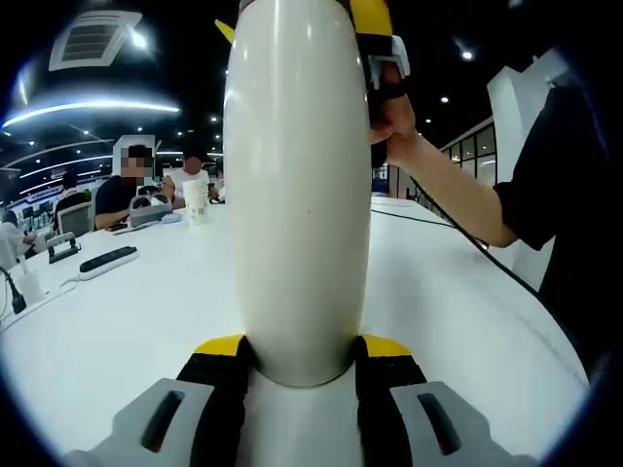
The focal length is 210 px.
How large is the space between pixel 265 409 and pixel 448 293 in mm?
194

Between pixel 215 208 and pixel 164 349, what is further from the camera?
pixel 215 208

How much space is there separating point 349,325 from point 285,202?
63mm

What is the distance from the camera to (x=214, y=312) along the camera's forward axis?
0.528ft

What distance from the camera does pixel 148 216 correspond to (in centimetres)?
55.0

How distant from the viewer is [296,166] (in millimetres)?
66

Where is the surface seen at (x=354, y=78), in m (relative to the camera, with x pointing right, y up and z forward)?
(0.018, 0.069, 0.067)

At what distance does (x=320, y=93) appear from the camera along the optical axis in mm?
61

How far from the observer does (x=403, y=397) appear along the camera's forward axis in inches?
2.11

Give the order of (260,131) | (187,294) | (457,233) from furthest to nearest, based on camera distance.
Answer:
(457,233) > (187,294) > (260,131)

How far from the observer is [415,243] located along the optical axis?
330 mm

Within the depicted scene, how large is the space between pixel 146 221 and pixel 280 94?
2.485ft

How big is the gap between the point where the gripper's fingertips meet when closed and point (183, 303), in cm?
13.7

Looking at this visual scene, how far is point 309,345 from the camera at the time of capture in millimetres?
84

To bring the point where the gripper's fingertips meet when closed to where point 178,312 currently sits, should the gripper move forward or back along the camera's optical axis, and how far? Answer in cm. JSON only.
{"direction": "forward", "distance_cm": 3.0}

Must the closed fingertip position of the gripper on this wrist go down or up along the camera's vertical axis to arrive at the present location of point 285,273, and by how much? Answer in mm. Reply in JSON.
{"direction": "up", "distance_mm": 38}

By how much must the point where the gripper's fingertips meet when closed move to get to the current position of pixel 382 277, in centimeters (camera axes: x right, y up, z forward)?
(8.0, 0.7, 9.9)

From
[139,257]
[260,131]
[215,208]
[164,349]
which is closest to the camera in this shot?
[260,131]

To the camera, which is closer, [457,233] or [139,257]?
[139,257]

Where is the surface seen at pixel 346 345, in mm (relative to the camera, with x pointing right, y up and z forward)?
(16, -52, 92)

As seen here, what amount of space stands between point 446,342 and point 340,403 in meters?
0.09

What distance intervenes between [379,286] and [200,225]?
0.52 m

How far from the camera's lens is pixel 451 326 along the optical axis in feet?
0.42

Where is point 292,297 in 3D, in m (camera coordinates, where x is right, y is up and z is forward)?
(-0.008, -0.022, 0.078)

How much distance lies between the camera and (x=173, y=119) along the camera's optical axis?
3479 millimetres
